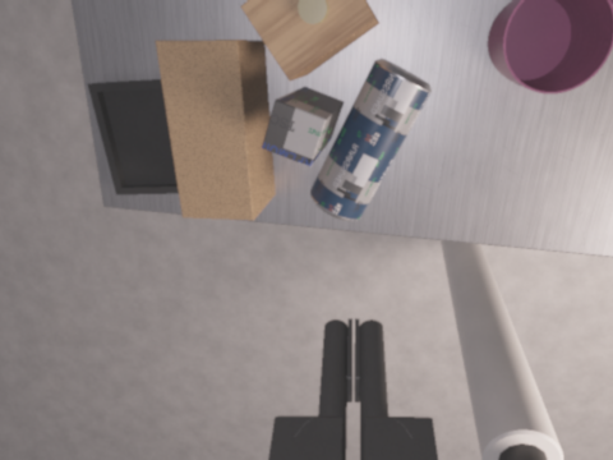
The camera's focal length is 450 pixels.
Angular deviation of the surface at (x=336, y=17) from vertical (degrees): 90°
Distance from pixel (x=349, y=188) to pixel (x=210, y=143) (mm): 118 millimetres
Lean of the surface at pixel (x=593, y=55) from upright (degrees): 1°
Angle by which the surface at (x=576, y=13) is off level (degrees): 87°
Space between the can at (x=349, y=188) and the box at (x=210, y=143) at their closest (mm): 40 millimetres
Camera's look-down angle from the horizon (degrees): 65°
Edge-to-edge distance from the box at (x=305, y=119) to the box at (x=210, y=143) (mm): 22 millimetres
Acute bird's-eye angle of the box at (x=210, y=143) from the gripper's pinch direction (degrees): 90°
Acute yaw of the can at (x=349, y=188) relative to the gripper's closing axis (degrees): 63°
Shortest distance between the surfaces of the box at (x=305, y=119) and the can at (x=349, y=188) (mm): 4 millimetres
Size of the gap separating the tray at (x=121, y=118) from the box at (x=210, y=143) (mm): 11 millimetres
